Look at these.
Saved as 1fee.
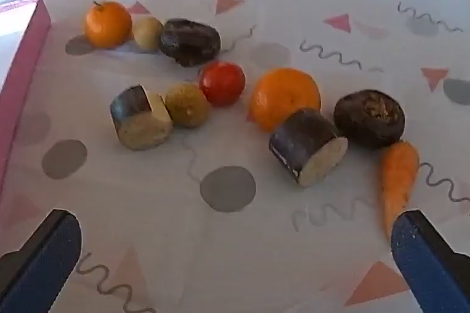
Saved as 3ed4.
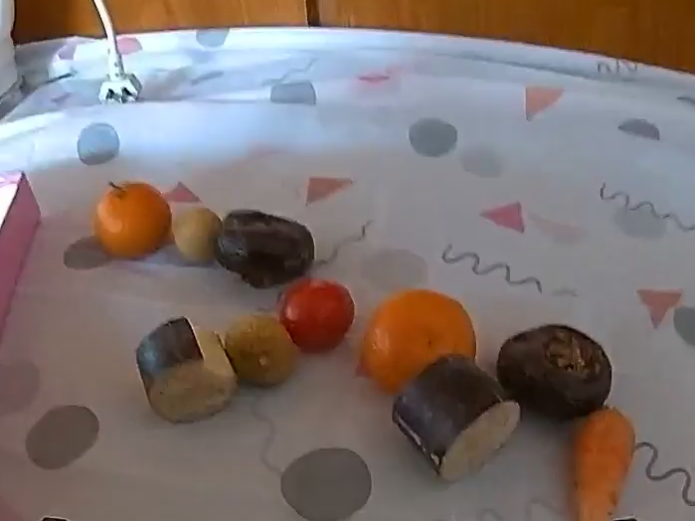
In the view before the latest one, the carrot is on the right.
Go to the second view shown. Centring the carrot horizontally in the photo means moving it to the left.
